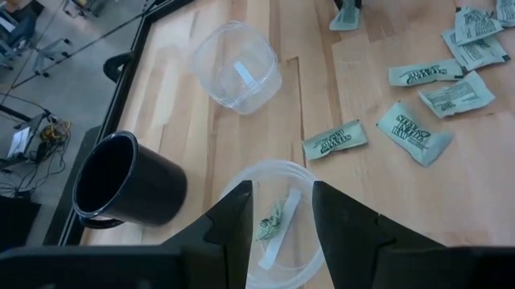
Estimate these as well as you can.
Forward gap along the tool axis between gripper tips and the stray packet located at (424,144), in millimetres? 115 millimetres
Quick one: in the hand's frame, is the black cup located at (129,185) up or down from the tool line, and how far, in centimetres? Down 7.1 centimetres
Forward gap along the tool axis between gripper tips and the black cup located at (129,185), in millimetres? 136 millimetres
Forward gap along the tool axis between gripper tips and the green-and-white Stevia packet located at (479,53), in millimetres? 155 millimetres
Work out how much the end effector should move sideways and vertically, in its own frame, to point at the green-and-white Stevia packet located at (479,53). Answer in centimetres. Right 19.1 centimetres; up 5.5 centimetres
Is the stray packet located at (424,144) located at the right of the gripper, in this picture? Yes
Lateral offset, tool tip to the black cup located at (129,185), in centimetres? Left 14.2 centimetres
